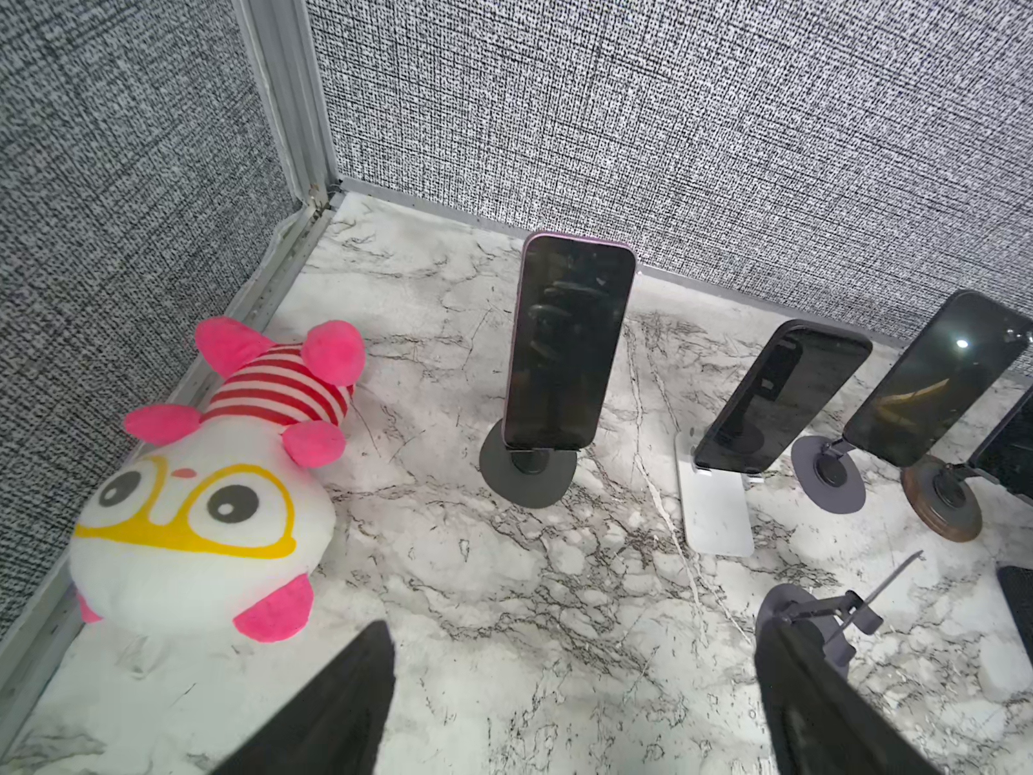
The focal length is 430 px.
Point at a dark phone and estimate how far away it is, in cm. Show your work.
Location: (975, 334)
Edges: (904, 352), (970, 405)
Size in pixels = sqrt((970 - 904)^2 + (405 - 352)^2) = 85 px
Real size: about 7.2 cm
Depth = focal length * real size / size in pixels = 430 * 7.2 / 85 = 36.4 cm
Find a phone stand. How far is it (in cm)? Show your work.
Location: (527, 475)
Edges: (480, 450), (568, 487)
Size in pixels = sqrt((568 - 480)^2 + (487 - 450)^2) = 95 px
Real size: about 8.2 cm
Depth = focal length * real size / size in pixels = 430 * 8.2 / 95 = 37.1 cm
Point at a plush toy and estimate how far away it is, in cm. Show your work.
Location: (204, 528)
Edges: (183, 632), (241, 324)
Size in pixels = sqrt((241 - 183)^2 + (632 - 324)^2) = 313 px
Real size: about 18.1 cm
Depth = focal length * real size / size in pixels = 430 * 18.1 / 313 = 24.9 cm
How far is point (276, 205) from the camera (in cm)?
48.8
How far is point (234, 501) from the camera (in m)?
0.237
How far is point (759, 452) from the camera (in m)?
0.368
